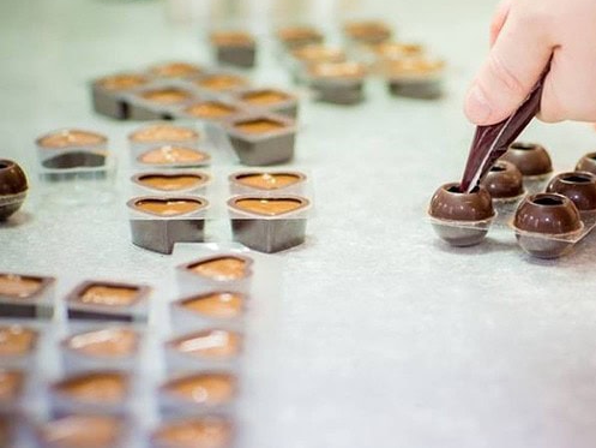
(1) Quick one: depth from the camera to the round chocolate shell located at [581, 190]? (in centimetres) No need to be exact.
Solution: That's 70 centimetres.
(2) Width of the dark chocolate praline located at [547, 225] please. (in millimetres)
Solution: I'd estimate 26 millimetres.
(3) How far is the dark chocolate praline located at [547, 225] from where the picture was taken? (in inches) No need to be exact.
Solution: Looks like 26 inches.
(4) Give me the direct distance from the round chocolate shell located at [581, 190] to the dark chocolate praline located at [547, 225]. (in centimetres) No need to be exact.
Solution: The distance is about 4 centimetres.
